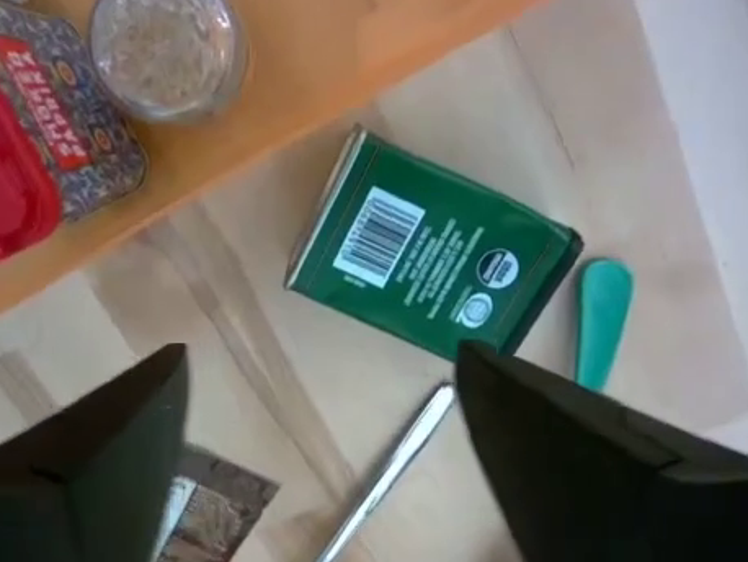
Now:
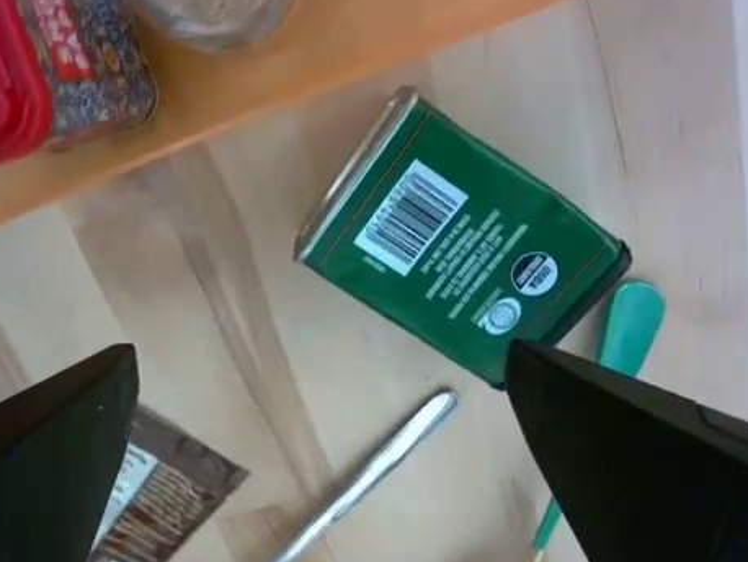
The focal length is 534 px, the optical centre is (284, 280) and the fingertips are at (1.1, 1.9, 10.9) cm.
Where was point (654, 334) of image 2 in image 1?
[627, 304]
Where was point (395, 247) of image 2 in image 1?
[370, 264]
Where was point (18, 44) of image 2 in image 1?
[25, 155]
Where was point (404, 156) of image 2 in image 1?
[363, 184]
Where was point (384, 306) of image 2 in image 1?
[370, 317]
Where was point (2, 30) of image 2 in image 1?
[12, 145]
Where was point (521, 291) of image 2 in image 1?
[489, 286]
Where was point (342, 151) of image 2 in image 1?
[314, 185]
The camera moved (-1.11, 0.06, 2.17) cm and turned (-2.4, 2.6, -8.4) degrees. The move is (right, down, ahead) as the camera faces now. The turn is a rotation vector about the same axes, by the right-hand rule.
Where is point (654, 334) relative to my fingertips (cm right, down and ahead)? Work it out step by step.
Match in image 1: (627, 304)
Lens distortion: small
Without the rotation = (627, 304) rotated by (2.4, -2.6, 8.4) degrees = (588, 328)
Parallax in x = 588 - 654 = -66 px
Pixels from centre = 588 - 284 = 304 px
Depth = (focal length * move right - pixels from centre * move ahead) / parallax = (534 * (-1.11) - 304 * 2.17) / (-66) = (-592.74 - 659.68) / (-66) = -1252.42 / (-66) = 19.0 cm
Right of the camera = (x - centre x) * depth / focal length = (654 - 284) * 19.0 / 534 = 13.2 cm
Down from the camera = (y - centre y) * depth / focal length = (334 - 280) * 19.0 / 534 = 1.9 cm
Offset = (right, down, depth) - fingertips = (13.2, 1.9, 19.0) - (1.1, 1.9, 10.9) = (12.1, 0.0, 8.1) cm
Would the fingertips close on that exact spot? no
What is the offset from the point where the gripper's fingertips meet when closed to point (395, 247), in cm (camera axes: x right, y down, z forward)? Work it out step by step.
Match in image 1: (370, 264)
Lens distortion: small
Without the rotation = (370, 264) rotated by (2.4, -2.6, 8.4) degrees = (349, 253)
Parallax in x = 349 - 395 = -46 px
Pixels from centre = 349 - 284 = 65 px
Depth = (focal length * move right - pixels from centre * move ahead) / parallax = (534 * (-1.11) - 65 * 2.17) / (-46) = (-592.74 - 141.05) / (-46) = -733.79 / (-46) = 16.0 cm
Right of the camera = (x - centre x) * depth / focal length = (395 - 284) * 16.0 / 534 = 3.3 cm
Down from the camera = (y - centre y) * depth / focal length = (247 - 280) * 16.0 / 534 = -1.0 cm
Offset = (right, down, depth) - fingertips = (3.3, -1.0, 16.0) - (1.1, 1.9, 10.9) = (2.2, -2.9, 5.1) cm
Would the fingertips close on that exact spot? no
